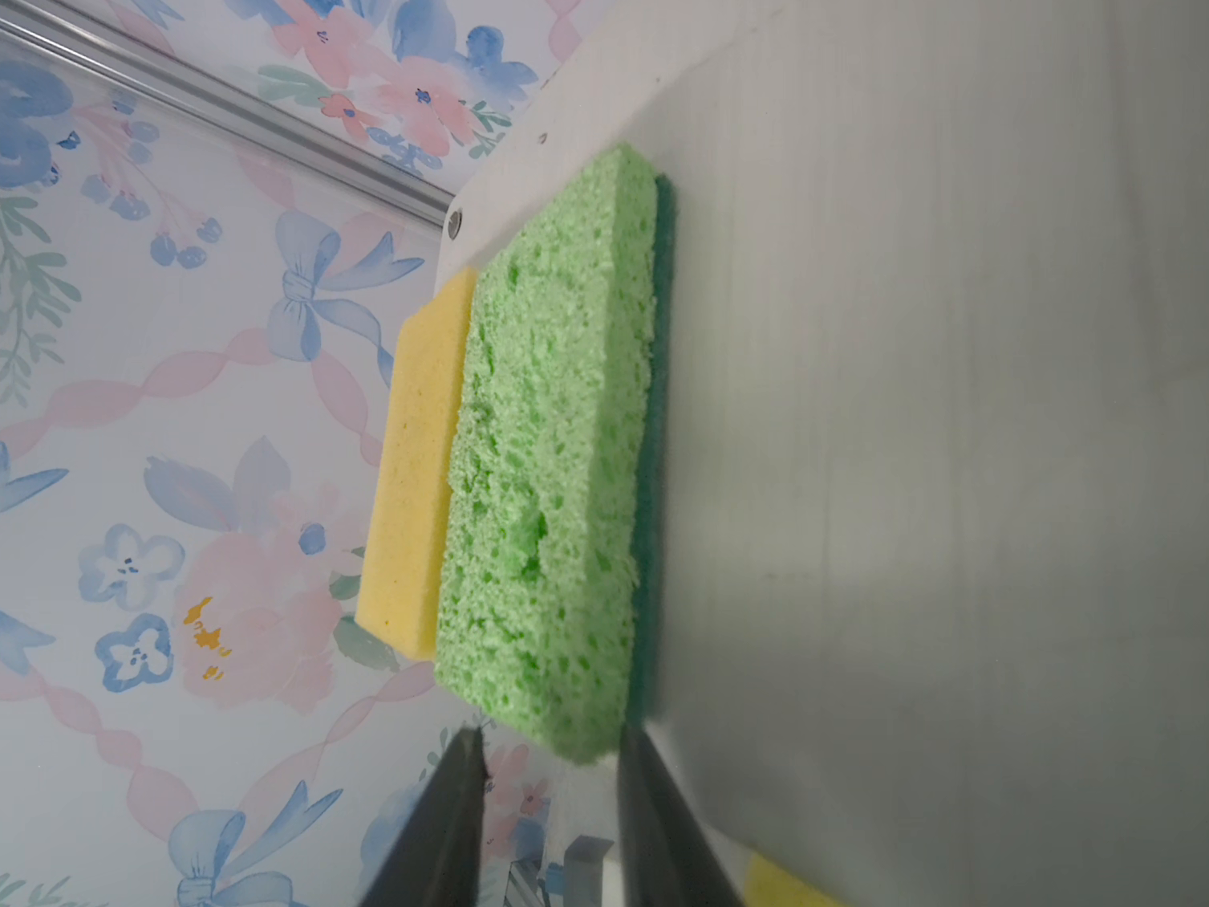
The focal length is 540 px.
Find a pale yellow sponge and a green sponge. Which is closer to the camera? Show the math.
Pale yellow sponge: at (405, 546), depth ≈ 18.0 cm
Green sponge: at (538, 576), depth ≈ 11.5 cm
Comparison: 11.5 < 18.0
Answer: green sponge
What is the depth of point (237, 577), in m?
0.526
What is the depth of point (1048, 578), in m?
0.061
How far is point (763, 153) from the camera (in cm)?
10.8
